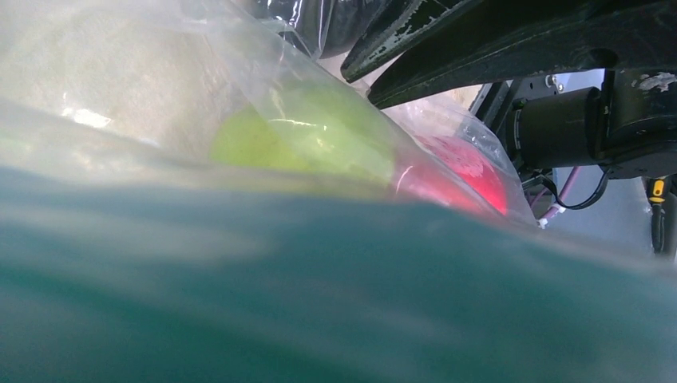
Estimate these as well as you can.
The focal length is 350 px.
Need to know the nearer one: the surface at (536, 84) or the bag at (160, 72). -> Of the surface at (536, 84) and the bag at (160, 72), the shallower in depth is the bag at (160, 72).
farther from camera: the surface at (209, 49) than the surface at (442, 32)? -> Yes
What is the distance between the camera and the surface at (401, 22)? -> The distance from the camera to the surface at (401, 22) is 10cm.
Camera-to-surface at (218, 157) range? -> The estimated depth of the surface at (218, 157) from the camera is 15cm.
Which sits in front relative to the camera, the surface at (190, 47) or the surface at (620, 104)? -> Weighing the surface at (190, 47) against the surface at (620, 104) for camera distance, the nearer is the surface at (190, 47).
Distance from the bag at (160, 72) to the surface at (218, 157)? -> The surface at (218, 157) and the bag at (160, 72) sit about 4cm from each other.
